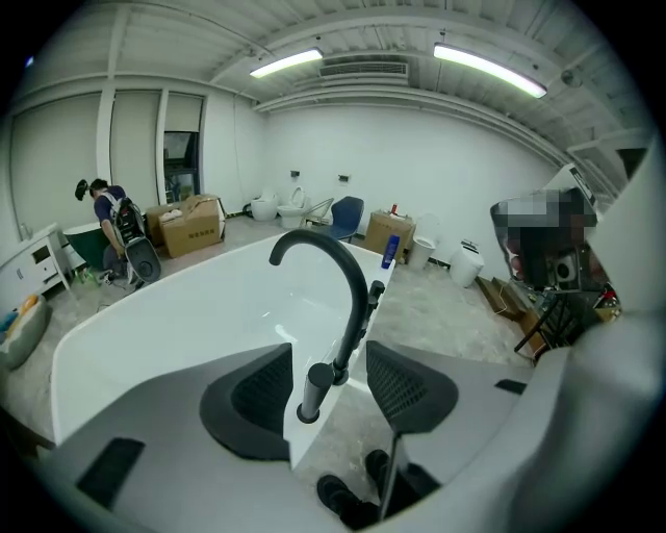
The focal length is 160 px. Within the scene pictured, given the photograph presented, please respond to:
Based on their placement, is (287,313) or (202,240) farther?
(202,240)

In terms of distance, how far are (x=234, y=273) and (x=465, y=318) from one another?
2.14m

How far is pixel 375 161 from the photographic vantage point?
91.67 inches

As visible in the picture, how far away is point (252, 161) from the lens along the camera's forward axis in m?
2.95

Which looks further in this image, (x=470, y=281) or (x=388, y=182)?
(x=388, y=182)

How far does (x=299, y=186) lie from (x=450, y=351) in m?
3.26

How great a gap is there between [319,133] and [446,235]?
9.785ft

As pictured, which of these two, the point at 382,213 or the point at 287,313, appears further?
the point at 382,213

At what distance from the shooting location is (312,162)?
2.76 metres

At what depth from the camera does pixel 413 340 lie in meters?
1.06

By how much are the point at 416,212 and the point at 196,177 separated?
4.15 metres

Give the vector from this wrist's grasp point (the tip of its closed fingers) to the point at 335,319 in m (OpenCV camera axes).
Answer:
(0.047, 0.294, 0.935)

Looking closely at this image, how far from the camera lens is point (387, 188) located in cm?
243.2

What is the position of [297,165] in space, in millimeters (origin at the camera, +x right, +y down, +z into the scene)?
(-635, -2170, 2905)

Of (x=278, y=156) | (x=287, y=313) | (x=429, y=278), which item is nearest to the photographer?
(x=287, y=313)

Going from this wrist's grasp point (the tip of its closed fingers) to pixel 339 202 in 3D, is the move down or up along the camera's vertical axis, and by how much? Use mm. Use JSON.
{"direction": "up", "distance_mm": 876}

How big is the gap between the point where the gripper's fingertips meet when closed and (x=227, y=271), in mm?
789

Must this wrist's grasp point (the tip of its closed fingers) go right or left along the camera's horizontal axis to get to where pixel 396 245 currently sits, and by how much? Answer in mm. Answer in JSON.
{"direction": "right", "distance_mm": 337}

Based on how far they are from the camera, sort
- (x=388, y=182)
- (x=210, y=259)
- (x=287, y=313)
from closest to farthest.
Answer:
(x=210, y=259)
(x=287, y=313)
(x=388, y=182)

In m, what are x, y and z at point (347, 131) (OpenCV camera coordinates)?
(0.350, -2.452, 2.272)

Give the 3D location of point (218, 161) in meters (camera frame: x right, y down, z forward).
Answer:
(-2.144, -2.096, 2.352)

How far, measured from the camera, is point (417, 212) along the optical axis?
7.757 feet

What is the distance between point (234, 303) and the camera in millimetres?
766

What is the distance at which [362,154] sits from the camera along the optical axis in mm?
2356

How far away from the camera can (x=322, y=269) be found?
108.1cm

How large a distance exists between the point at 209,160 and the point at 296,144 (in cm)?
174.9

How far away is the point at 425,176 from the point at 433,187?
0.23 m
